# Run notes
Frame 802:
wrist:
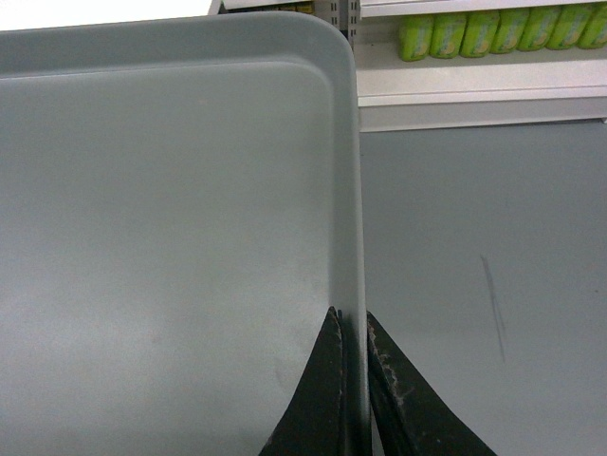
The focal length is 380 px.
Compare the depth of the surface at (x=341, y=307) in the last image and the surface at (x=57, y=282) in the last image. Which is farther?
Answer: the surface at (x=57, y=282) in the last image
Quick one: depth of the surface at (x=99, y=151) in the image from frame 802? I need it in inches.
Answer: 5.7 inches
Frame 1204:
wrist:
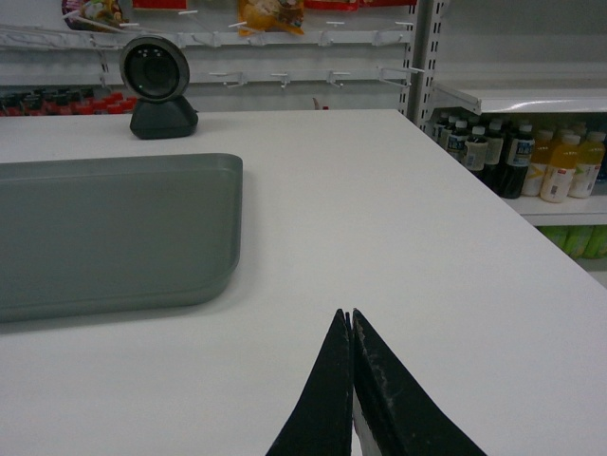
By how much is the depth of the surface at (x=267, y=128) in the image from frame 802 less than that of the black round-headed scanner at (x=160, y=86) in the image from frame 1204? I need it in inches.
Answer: 16.2 inches
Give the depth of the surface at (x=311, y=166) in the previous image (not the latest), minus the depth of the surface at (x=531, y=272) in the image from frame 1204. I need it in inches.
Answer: -6.0 inches
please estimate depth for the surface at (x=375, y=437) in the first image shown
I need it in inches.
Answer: 3.2 inches
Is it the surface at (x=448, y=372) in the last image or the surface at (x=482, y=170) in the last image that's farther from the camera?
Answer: the surface at (x=482, y=170) in the last image
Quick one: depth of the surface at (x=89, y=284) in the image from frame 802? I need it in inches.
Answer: 4.5 inches
